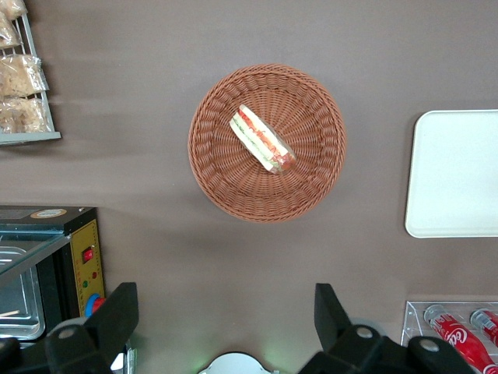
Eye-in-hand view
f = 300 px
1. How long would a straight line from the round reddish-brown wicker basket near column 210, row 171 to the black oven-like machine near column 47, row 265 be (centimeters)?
33.8
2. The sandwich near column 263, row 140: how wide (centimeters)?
5.1
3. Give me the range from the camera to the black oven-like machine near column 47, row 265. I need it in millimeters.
536
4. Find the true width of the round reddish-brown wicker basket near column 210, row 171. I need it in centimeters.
29.1
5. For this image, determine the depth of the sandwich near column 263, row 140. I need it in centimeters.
50.9
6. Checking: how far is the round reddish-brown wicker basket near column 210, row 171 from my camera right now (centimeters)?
60.0
